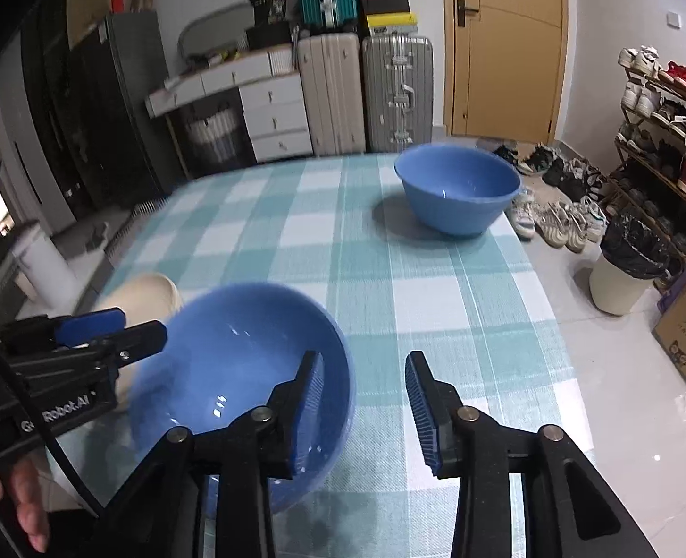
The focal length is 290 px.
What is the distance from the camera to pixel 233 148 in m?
1.588

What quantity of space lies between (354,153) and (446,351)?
1496 millimetres

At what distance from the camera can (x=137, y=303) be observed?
1.132 ft

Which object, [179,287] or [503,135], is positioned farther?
[503,135]

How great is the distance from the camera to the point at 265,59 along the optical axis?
114.6 cm

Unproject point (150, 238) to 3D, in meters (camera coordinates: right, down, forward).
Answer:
(-0.394, -0.085, 0.493)

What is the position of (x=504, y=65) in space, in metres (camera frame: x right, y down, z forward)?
(1.076, -1.502, 1.363)

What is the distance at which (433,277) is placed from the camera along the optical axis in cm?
33.1

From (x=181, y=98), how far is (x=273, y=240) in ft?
5.094

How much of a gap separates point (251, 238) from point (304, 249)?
0.099m

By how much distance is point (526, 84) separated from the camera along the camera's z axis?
55.91 inches

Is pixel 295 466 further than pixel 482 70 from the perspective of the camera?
No

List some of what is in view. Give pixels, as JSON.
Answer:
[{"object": "bin", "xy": [629, 264]}, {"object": "shoe rack", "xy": [671, 118]}]

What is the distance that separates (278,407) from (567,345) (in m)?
0.936

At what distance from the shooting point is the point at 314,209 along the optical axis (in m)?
0.461

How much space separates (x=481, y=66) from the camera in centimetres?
141.0

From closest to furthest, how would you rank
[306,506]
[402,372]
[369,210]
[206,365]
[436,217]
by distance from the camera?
1. [306,506]
2. [206,365]
3. [402,372]
4. [436,217]
5. [369,210]

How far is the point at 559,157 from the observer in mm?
1341
